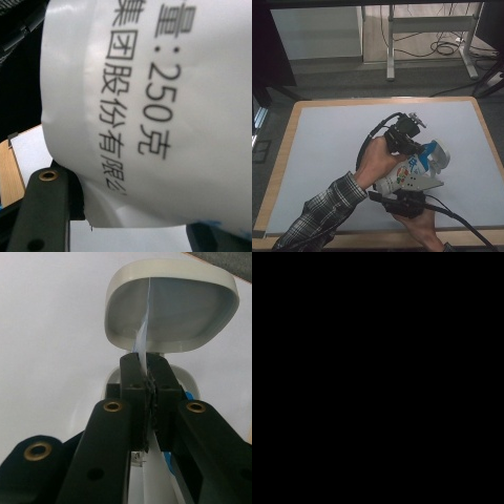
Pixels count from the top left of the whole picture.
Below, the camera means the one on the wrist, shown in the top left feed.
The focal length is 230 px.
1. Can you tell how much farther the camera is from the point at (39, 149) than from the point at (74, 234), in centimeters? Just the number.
14.5
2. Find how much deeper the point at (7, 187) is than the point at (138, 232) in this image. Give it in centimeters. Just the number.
11.6
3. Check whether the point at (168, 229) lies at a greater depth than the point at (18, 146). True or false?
False.
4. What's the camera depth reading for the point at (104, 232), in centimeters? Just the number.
20.2
